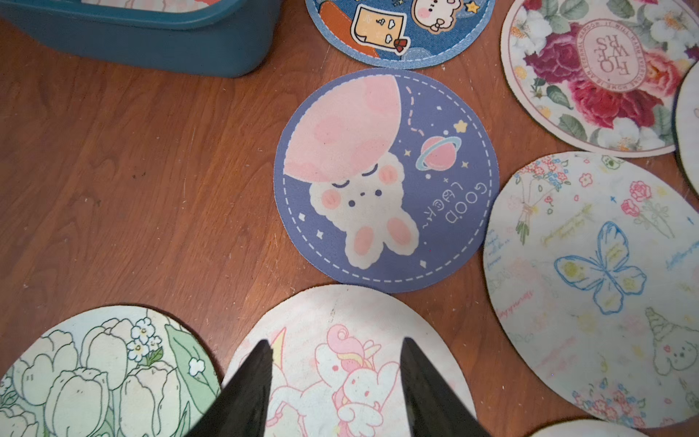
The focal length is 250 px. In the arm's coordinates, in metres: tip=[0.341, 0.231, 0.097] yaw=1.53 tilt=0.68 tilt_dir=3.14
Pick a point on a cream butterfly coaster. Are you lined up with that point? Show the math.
Cream butterfly coaster: pixel (604, 272)
Spot straight below the gripper: (343, 317)
Gap right in the picture ~ 0.190 m
Gap up in the picture ~ 0.032 m
Picture right, in the arm's axes = (cos(yaw), sin(yaw)) = (cos(1.53), sin(1.53)) = (0.041, 0.999)
Picture up, in the arm's axes = (-sin(yaw), cos(yaw)) = (-0.999, 0.041)
Move = gap right * picture right + gap up * picture up = 0.190 * (0.041, 0.999) + 0.032 * (-0.999, 0.041) = (-0.024, 0.191) m
Target = tip + move = (0.341, 0.231) + (-0.024, 0.191) = (0.317, 0.422) m
Length of the move = sqrt((-0.024)**2 + 0.191**2) = 0.193 m
Lined up (within 0.02 m)? 0.193 >= 0.02, so no
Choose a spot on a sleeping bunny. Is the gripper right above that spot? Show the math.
Sleeping bunny: pixel (382, 177)
Spot straight below the gripper: (343, 317)
Gap right in the picture ~ 0.031 m
Gap up in the picture ~ 0.099 m
Picture right, in the arm's axes = (cos(yaw), sin(yaw)) = (cos(1.53), sin(1.53)) = (0.041, 0.999)
Picture up, in the arm's axes = (-sin(yaw), cos(yaw)) = (-0.999, 0.041)
Move = gap right * picture right + gap up * picture up = 0.031 * (0.041, 0.999) + 0.099 * (-0.999, 0.041) = (-0.098, 0.035) m
Target = tip + move = (0.341, 0.231) + (-0.098, 0.035) = (0.243, 0.266) m
Length of the move = sqrt((-0.098)**2 + 0.035**2) = 0.104 m
Lined up (within 0.02 m)? 0.104 >= 0.02, so no
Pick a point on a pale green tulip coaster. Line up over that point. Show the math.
Pale green tulip coaster: pixel (94, 370)
Spot straight below the gripper: (343, 317)
Gap right in the picture ~ -0.179 m
Gap up in the picture ~ -0.037 m
Picture right, in the arm's axes = (cos(yaw), sin(yaw)) = (cos(1.53), sin(1.53)) = (0.041, 0.999)
Picture up, in the arm's axes = (-sin(yaw), cos(yaw)) = (-0.999, 0.041)
Move = gap right * picture right + gap up * picture up = -0.179 * (0.041, 0.999) + (-0.037) * (-0.999, 0.041) = (0.030, -0.180) m
Target = tip + move = (0.341, 0.231) + (0.030, -0.180) = (0.371, 0.051) m
Length of the move = sqrt(0.030**2 + (-0.180)**2) = 0.182 m
Lined up already (within 0.02 m)? 0.182 >= 0.02, so no
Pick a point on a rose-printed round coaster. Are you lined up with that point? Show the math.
Rose-printed round coaster: pixel (597, 71)
Spot straight below the gripper: (343, 317)
Gap right in the picture ~ 0.216 m
Gap up in the picture ~ 0.187 m
Picture right, in the arm's axes = (cos(yaw), sin(yaw)) = (cos(1.53), sin(1.53)) = (0.041, 0.999)
Picture up, in the arm's axes = (-sin(yaw), cos(yaw)) = (-0.999, 0.041)
Move = gap right * picture right + gap up * picture up = 0.216 * (0.041, 0.999) + 0.187 * (-0.999, 0.041) = (-0.178, 0.223) m
Target = tip + move = (0.341, 0.231) + (-0.178, 0.223) = (0.163, 0.454) m
Length of the move = sqrt((-0.178)**2 + 0.223**2) = 0.285 m
Lined up (within 0.02 m)? 0.285 >= 0.02, so no
